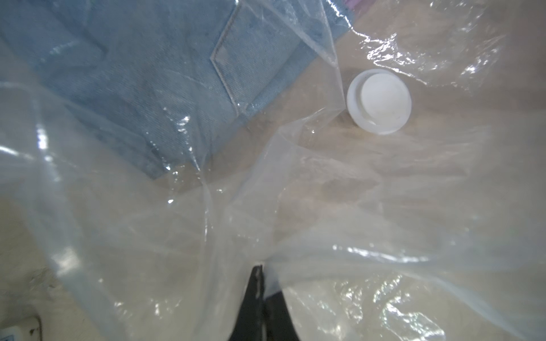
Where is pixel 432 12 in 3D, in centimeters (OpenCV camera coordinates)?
(17.2, -15.0, 19.7)

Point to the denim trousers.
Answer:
[141,74]

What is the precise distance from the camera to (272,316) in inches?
2.71

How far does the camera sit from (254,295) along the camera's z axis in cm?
7.7

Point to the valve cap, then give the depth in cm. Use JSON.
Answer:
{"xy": [379, 102], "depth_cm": 16.9}

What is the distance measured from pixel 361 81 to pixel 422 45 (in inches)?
3.07

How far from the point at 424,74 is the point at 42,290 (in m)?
0.378

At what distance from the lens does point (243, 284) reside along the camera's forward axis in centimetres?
12.2

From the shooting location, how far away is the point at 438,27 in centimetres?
19.2

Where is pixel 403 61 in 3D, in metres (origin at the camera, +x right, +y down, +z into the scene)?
(0.132, -0.096, 0.185)

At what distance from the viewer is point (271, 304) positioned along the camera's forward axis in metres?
0.074

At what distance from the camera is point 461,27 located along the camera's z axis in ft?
0.627

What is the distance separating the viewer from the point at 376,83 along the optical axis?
0.174m

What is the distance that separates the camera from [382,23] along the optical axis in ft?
0.646
